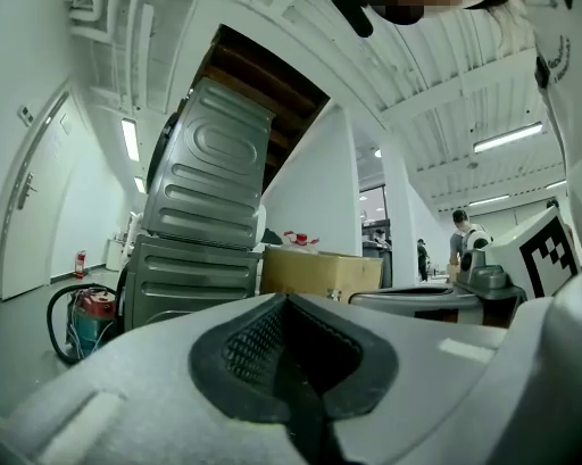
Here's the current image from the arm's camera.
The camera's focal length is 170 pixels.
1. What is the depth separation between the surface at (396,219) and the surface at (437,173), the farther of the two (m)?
0.93
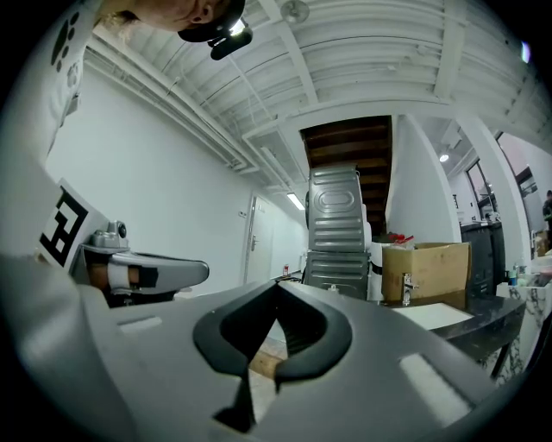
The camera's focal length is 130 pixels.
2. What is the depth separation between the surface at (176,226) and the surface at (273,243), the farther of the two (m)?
2.05
